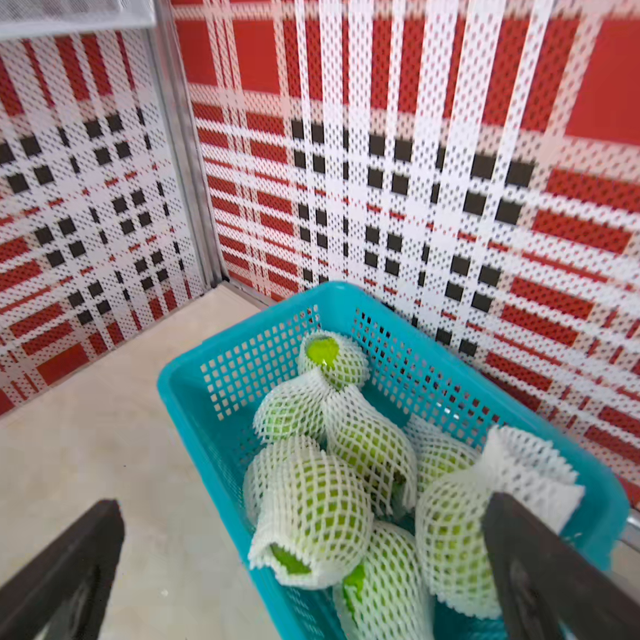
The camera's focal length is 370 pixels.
Determine how far the end effector tips are from the teal basket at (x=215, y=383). Use cm. Number only.
35.2

